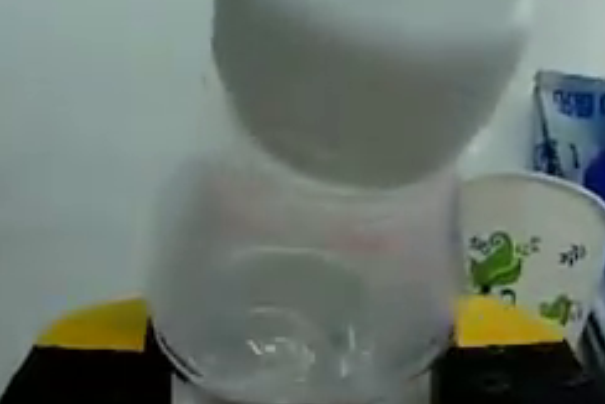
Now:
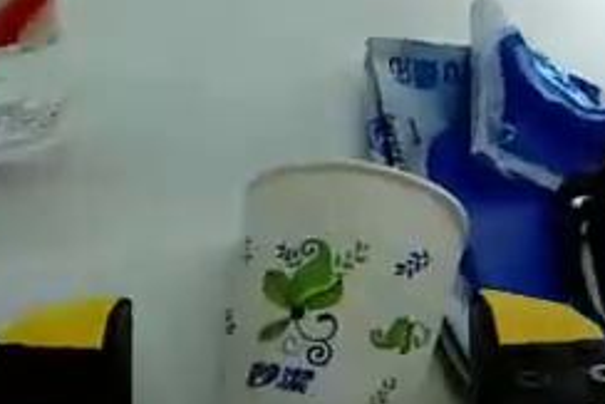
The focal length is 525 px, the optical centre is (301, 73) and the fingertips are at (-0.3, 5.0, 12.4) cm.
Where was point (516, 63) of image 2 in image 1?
out of view
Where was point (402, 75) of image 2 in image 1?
[565, 106]
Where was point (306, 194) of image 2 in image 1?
[488, 196]
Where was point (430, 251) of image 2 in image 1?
[586, 246]
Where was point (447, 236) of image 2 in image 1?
[600, 235]
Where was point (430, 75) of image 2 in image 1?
[588, 106]
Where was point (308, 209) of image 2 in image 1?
[490, 208]
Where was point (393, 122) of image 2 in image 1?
[556, 147]
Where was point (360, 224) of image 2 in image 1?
[532, 221]
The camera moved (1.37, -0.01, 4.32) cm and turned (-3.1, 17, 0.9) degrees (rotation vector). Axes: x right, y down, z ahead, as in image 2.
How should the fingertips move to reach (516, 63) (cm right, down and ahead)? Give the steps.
In image 1: out of view, so can't triangulate
Depth by eye ≈ 23.3 cm
Right of the camera ≈ 10.2 cm
Down from the camera ≈ -0.5 cm
Offset = (right, down, depth) - fingertips = (10.2, -0.5, 23.3) - (-0.3, 5.0, 12.4) = (10.5, -5.5, 10.9) cm
Between the fingers? no
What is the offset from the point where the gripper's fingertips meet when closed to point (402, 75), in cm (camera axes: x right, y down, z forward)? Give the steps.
In image 1: (565, 106)
Lens distortion: too large to triangulate
Depth by eye ≈ 26.4 cm
Right of the camera = (x - centre x) * depth / focal length = (402 - 301) * 26.4 / 525 = 5.1 cm
Down from the camera = (y - centre y) * depth / focal length = (75 - 73) * 26.4 / 525 = 0.1 cm
Offset = (right, down, depth) - fingertips = (5.1, 0.1, 26.4) - (-0.3, 5.0, 12.4) = (5.4, -4.9, 14.0) cm
Between the fingers? no
